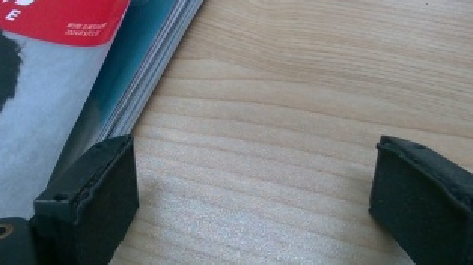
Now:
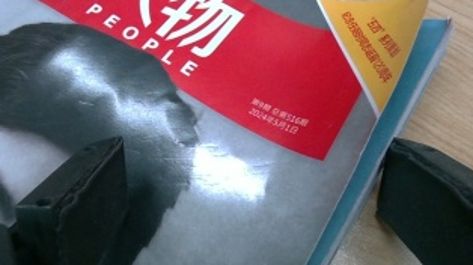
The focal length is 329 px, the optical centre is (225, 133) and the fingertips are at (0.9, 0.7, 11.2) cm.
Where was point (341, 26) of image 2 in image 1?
out of view
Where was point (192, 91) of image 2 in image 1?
[15, 29]
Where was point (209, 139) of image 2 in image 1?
[31, 59]
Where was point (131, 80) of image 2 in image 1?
out of view
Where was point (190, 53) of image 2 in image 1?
[14, 4]
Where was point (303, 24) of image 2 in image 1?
out of view
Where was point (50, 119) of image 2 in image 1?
out of view
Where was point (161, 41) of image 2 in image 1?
out of view
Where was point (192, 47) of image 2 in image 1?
[15, 0]
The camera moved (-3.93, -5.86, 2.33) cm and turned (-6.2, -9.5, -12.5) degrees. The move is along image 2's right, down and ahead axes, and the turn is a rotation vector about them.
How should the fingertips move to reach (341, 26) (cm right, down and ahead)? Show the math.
In image 1: out of view, so can't triangulate
Estimated depth ≈ 12.6 cm
Right of the camera = (x − centre x) × depth ÷ focal length = (341 − 225) × 12.6 ÷ 329 = 4.4 cm
Down from the camera = (y − centre y) × depth ÷ focal length = (26 − 133) × 12.6 ÷ 329 = -4.1 cm
From the fingertips = (right, down, depth) − fingertips = (4.4, -4.1, 12.6) − (0.9, 0.7, 11.2) = (3.5, -4.8, 1.4) cm
Between the fingers? no
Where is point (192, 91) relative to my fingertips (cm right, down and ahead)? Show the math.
In image 1: (15, 29)
Lens distortion: small
Without the rotation = (15, 29) rotated by (6.2, 9.5, 12.5) degrees = (106, -38)
Shift in y = -38 − 91 = -129 px
Pixels from centre = -38 − 133 = -171 px
Depth = (focal length × move down − pixels from centre × move ahead) ÷ shift = (329 × (-5.86) − (-171) × 2.33) ÷ (-129) = (-1927.94 − (-398.43)) ÷ (-129) = -1529.51 ÷ (-129) = 11.9 cm
Right of the camera = (x − centre x) × depth ÷ focal length = (192 − 225) × 11.9 ÷ 329 = -1.2 cm
Down from the camera = (y − centre y) × depth ÷ focal length = (91 − 133) × 11.9 ÷ 329 = -1.5 cm
From the fingertips = (right, down, depth) − fingertips = (-1.2, -1.5, 11.9) − (0.9, 0.7, 11.2) = (-2.1, -2.2, 0.7) cm
Between the fingers? no
